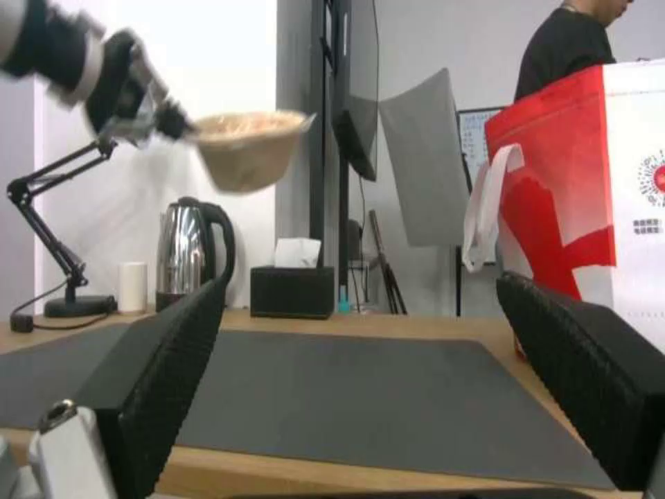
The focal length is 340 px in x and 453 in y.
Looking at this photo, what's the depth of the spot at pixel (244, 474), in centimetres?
It's 28 centimetres away.

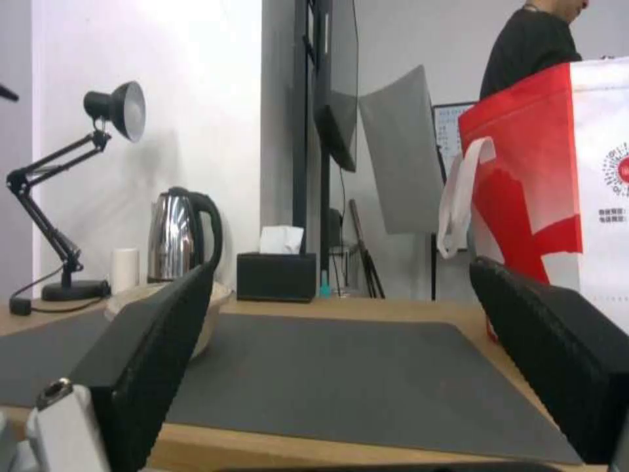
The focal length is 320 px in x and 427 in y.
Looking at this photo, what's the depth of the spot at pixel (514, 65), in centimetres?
It's 101 centimetres away.

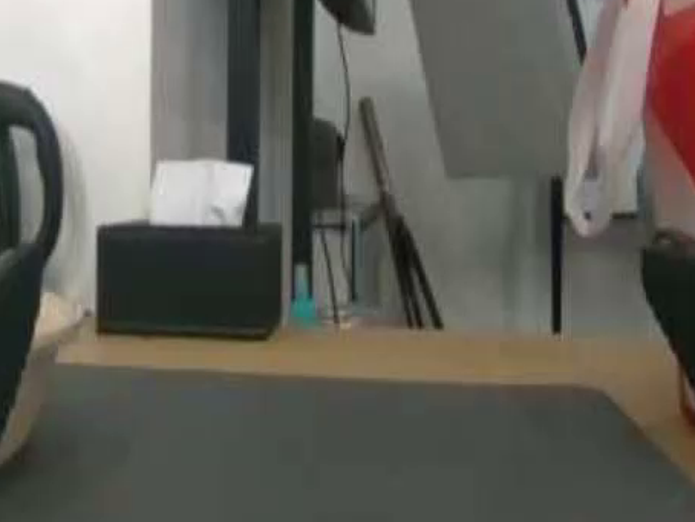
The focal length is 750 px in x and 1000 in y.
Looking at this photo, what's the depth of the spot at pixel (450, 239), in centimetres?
It's 300 centimetres away.

